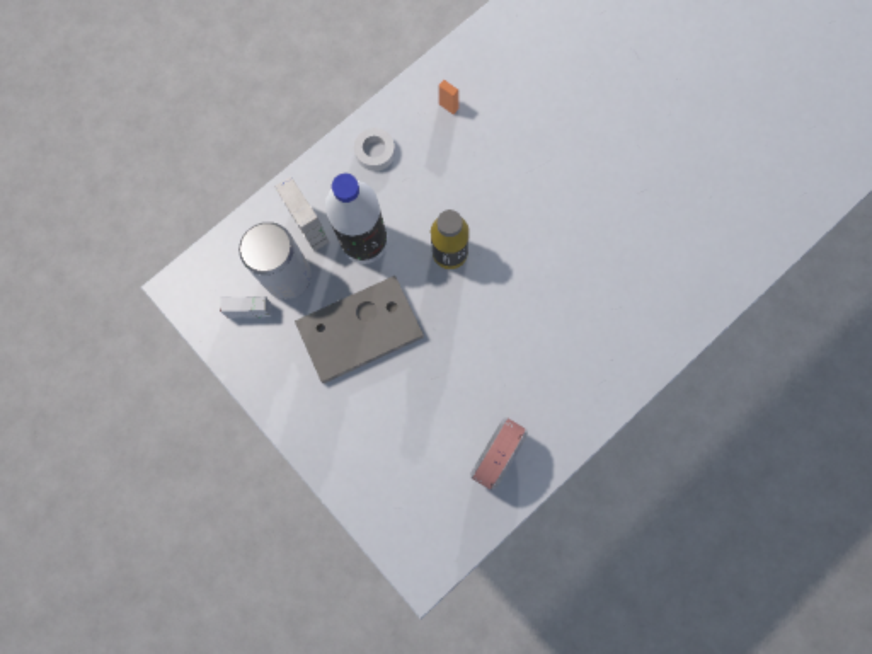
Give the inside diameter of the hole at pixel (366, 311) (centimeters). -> 2.8
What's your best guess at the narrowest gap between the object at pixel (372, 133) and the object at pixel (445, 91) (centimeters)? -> 8.6
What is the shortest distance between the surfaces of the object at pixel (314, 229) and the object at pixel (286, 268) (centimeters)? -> 1.6
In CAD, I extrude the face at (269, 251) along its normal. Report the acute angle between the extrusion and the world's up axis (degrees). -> 0
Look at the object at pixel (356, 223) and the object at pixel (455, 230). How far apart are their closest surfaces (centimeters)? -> 6.1
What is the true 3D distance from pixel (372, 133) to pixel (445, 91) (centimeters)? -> 11.4
